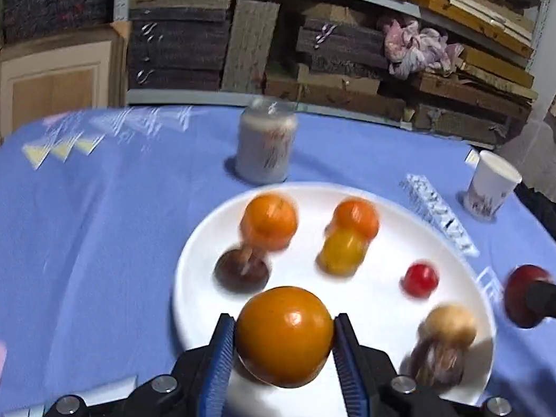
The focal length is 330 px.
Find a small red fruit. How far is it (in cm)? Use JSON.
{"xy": [420, 279], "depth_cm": 26.7}
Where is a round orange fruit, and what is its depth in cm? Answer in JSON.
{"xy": [284, 336], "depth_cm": 10.5}
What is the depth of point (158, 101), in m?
1.184
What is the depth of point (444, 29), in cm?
109.3
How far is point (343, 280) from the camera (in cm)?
28.0
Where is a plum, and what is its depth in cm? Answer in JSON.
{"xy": [518, 293], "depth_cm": 16.0}
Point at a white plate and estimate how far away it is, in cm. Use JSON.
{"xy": [202, 259], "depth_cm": 24.7}
